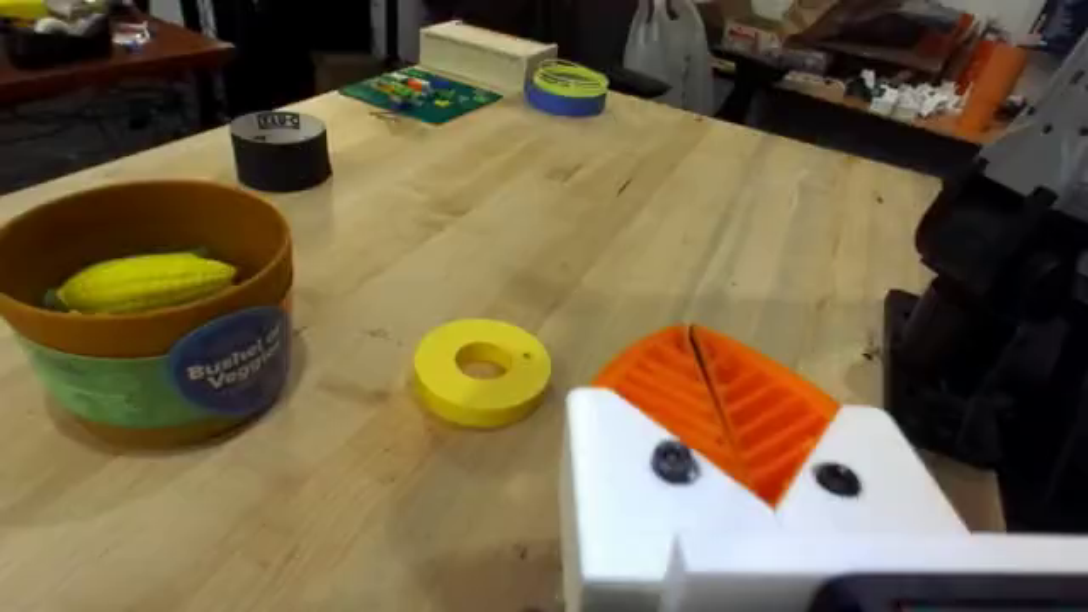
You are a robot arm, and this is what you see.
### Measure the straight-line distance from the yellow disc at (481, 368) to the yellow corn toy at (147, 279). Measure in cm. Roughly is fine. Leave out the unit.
20

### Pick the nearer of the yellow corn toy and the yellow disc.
yellow corn toy

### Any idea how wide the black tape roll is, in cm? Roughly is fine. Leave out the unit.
8

